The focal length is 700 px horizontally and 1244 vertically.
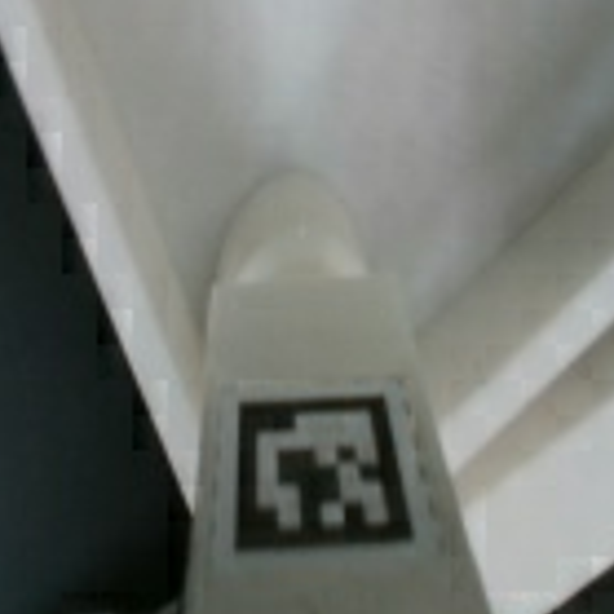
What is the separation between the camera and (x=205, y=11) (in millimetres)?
141

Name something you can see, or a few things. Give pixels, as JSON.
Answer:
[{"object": "leg", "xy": [324, 435]}]

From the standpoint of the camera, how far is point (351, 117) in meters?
0.148

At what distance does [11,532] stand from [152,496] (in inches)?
1.27

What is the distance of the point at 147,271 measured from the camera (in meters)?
0.132

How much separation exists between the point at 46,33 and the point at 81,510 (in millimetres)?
67

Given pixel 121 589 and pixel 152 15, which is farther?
pixel 121 589

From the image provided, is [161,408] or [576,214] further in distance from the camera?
[576,214]

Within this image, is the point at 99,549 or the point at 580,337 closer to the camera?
the point at 580,337

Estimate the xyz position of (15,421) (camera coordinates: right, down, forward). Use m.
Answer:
(-0.065, 0.014, 0.153)

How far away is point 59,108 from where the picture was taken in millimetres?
119

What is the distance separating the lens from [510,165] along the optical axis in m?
0.155

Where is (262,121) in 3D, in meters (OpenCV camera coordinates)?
(-0.009, -0.022, 0.146)

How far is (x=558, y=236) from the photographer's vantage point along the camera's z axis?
156mm

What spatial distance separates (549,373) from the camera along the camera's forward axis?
0.448ft

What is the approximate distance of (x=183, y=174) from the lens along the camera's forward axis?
146 millimetres

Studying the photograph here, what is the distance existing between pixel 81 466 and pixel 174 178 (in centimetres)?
4.4

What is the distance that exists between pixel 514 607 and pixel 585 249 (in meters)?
0.045
